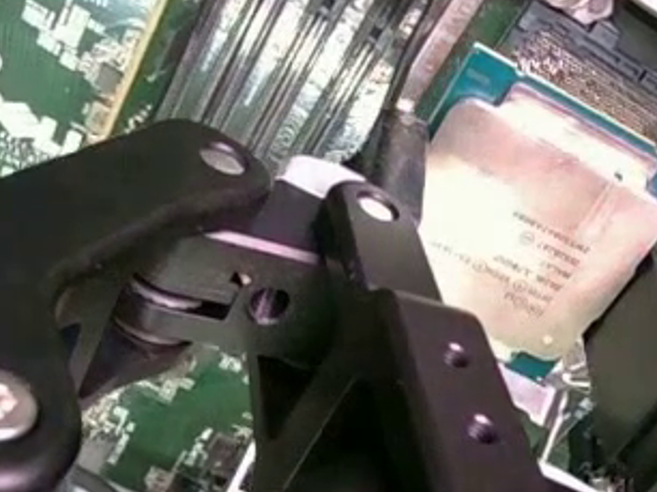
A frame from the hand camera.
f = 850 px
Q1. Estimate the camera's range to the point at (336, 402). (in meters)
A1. ~0.094 m

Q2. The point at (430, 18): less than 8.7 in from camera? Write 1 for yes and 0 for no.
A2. 1

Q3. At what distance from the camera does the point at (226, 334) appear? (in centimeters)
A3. ~11.2 cm

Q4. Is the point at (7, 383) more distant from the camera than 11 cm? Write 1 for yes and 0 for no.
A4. 0

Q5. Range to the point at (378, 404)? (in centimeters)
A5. ~8.5 cm

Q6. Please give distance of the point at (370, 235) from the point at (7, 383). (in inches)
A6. ~2.0 in

